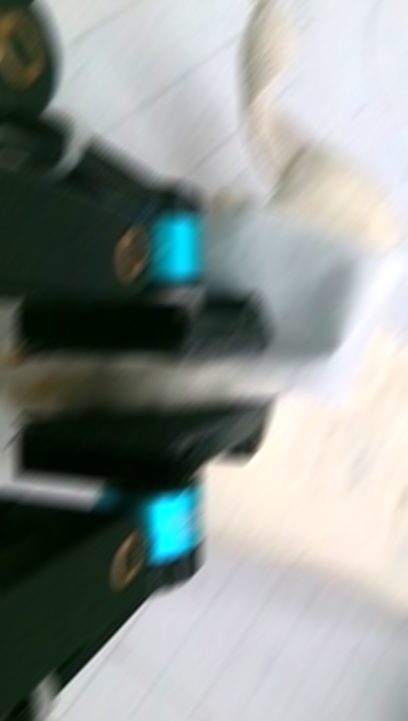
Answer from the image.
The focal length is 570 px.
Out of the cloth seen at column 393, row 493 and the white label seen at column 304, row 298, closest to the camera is the white label.
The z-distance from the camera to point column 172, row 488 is 79 mm.
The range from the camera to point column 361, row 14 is 174 mm.
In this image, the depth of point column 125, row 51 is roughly 129 mm.
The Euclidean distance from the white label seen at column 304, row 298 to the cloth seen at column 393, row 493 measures 118 mm.
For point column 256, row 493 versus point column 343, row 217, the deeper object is point column 256, row 493.
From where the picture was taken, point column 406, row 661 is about 242 mm away.
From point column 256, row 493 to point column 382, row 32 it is 157 mm.
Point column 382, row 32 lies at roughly 181 mm from the camera.
